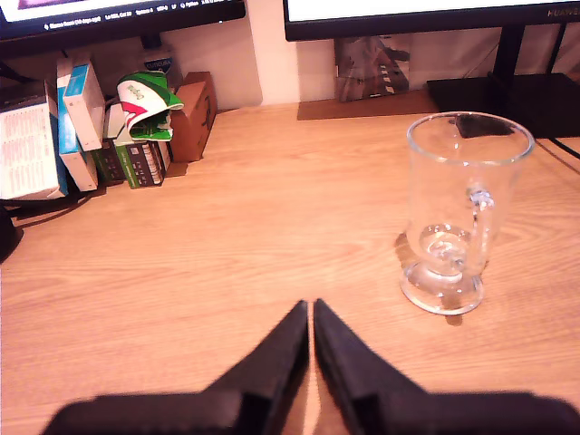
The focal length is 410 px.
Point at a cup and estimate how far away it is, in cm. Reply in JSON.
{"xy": [444, 226], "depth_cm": 22.4}
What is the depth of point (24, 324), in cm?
28.9
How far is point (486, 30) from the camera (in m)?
0.55
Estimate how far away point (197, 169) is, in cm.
45.2
